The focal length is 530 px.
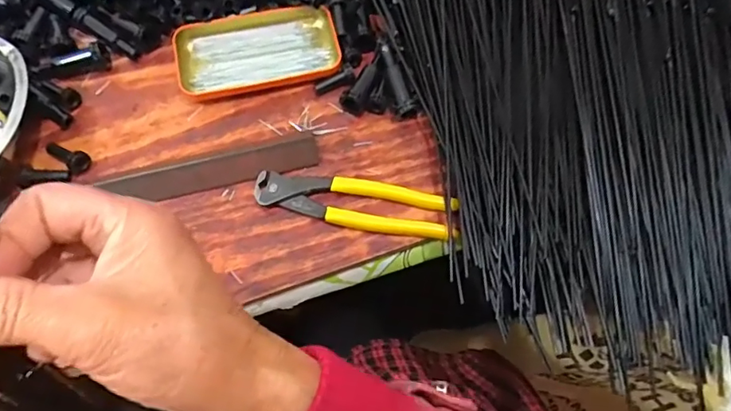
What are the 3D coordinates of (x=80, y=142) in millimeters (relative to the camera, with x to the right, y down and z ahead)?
(-250, -55, 461)

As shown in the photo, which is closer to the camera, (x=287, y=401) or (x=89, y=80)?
(x=287, y=401)

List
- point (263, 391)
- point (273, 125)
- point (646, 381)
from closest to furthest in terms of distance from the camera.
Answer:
point (263, 391), point (273, 125), point (646, 381)

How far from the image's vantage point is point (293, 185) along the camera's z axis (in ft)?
1.430

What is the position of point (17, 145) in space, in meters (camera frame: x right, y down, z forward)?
(-0.298, -0.051, 0.452)

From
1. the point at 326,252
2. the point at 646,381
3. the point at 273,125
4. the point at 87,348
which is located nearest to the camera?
the point at 87,348

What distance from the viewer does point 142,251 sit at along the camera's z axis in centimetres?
20.6

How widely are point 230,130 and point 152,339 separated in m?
0.308

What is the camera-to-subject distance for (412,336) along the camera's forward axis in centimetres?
87.9

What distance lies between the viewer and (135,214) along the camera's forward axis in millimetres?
209

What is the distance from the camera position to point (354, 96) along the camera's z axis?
458mm

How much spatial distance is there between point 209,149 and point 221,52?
101mm

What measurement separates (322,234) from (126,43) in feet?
0.874

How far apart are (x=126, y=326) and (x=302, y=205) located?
0.251 meters

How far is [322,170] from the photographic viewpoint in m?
0.451

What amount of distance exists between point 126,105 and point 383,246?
0.266 meters

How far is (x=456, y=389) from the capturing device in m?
0.567

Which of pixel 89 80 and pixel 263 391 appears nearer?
pixel 263 391

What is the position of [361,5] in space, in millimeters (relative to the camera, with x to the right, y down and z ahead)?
(-4, -188, 496)

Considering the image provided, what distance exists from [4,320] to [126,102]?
33.7cm

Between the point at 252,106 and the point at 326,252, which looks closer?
the point at 326,252

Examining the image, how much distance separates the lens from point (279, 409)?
0.675ft

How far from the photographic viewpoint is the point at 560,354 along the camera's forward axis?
23.88 inches
